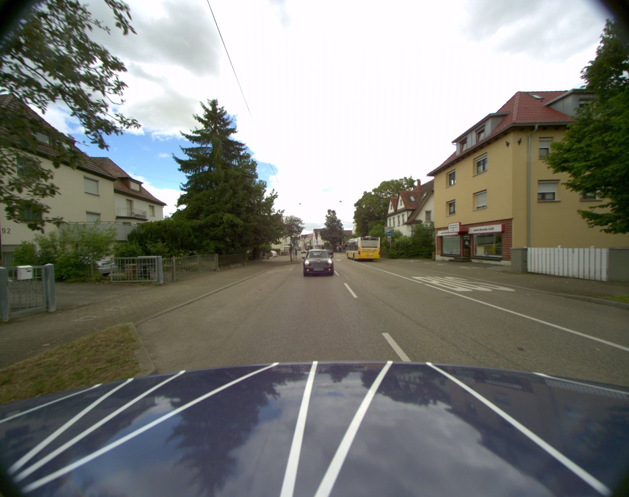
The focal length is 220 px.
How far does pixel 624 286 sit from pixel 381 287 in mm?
7912

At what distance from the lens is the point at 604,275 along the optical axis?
817cm

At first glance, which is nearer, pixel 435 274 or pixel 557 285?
pixel 557 285

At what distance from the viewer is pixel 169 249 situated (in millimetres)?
17103

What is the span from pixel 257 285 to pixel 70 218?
52.9 ft

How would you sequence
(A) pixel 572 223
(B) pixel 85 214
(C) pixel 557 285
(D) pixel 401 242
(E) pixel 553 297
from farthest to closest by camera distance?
(D) pixel 401 242, (B) pixel 85 214, (A) pixel 572 223, (C) pixel 557 285, (E) pixel 553 297

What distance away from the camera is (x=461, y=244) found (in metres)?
20.4

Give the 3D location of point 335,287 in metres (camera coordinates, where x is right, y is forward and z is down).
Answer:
(0.82, 9.34, 1.55)

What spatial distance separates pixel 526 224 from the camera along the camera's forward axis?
573 inches

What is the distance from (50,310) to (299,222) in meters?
22.2

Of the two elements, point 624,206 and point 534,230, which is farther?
point 534,230

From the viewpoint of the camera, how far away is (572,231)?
48.0ft

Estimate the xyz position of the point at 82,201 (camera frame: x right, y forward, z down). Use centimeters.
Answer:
(-1780, 1684, -378)

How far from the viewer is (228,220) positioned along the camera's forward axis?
59.9ft

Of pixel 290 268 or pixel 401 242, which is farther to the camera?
pixel 401 242

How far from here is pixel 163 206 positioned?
108 feet

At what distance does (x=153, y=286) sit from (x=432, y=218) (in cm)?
3031

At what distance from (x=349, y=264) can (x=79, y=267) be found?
59.7ft

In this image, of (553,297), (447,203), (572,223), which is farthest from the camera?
(447,203)

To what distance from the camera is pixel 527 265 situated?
434 inches

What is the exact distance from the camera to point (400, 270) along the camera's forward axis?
52.6 ft

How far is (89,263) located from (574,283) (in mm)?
20076

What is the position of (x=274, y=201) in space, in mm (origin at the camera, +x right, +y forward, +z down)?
(-4570, 24313, -5478)
